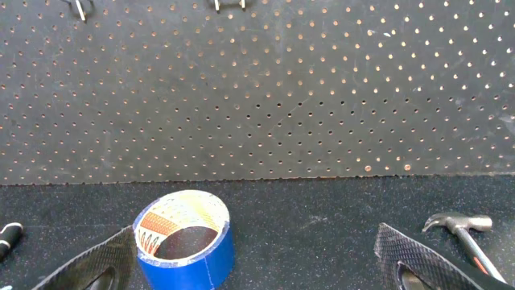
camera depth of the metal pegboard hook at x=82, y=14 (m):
0.299
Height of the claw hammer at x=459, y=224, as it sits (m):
0.015
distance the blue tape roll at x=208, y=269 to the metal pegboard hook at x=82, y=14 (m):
0.310
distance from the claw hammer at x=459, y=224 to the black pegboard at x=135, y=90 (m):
0.392
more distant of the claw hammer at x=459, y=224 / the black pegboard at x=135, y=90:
black pegboard
